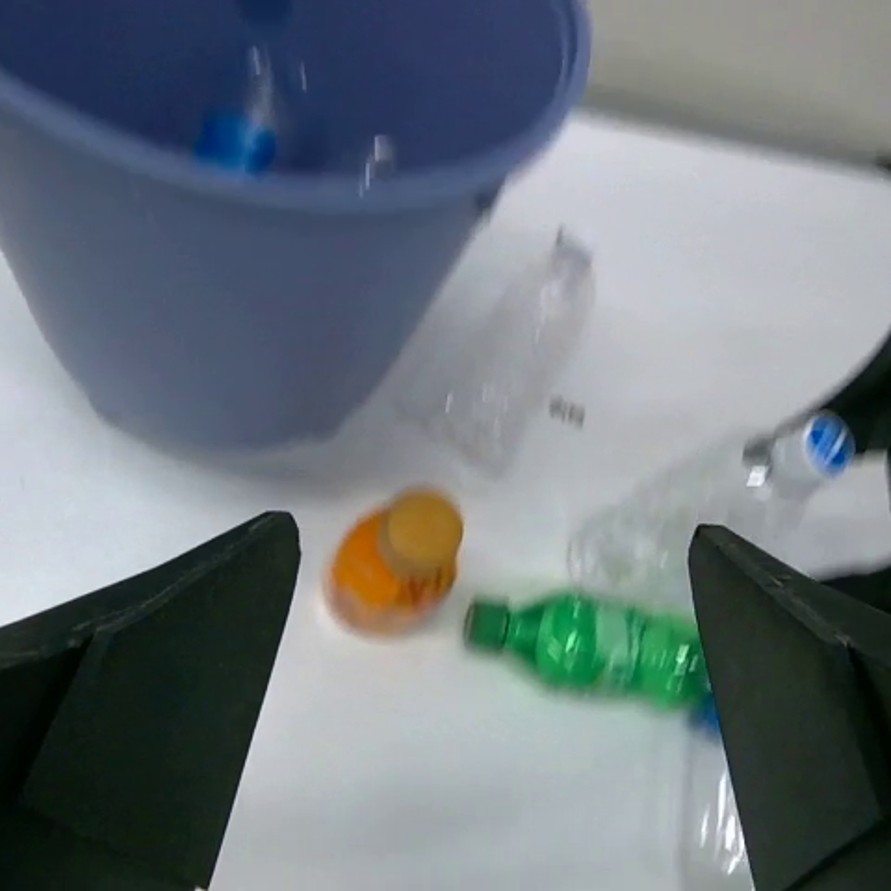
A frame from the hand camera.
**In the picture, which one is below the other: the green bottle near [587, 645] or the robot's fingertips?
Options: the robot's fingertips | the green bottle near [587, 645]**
the green bottle near [587, 645]

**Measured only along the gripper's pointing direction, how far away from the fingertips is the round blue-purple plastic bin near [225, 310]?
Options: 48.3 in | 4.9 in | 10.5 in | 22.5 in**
4.9 in

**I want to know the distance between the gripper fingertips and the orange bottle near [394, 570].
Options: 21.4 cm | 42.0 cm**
21.4 cm

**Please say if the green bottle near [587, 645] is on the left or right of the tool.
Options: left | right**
right

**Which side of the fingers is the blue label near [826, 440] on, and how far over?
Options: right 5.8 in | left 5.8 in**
right 5.8 in

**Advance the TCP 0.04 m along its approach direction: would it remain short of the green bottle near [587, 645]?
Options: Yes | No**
Yes

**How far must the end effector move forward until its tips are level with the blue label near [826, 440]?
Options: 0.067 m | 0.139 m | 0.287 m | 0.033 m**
0.139 m

